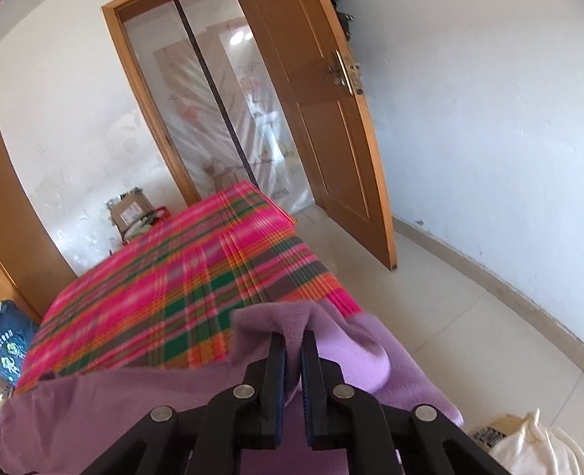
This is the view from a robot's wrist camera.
Which one is farther, camera-wise: the plaid bed cover at pixel (192, 277) or the wooden door at pixel (318, 128)?
The wooden door, I'd say.
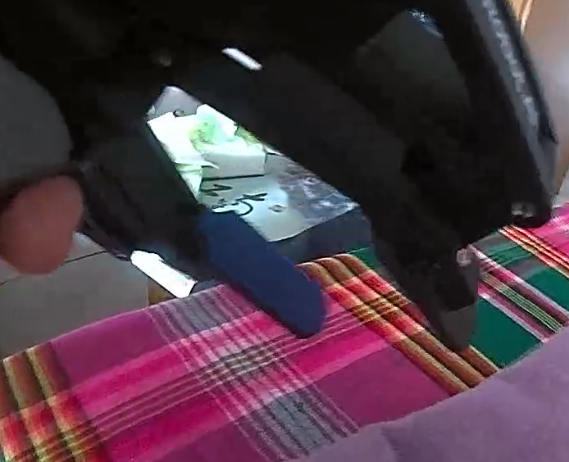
Which one is farther, camera-wise: the surface at (242, 414) or the surface at (543, 312)?
The surface at (543, 312), I'd say.
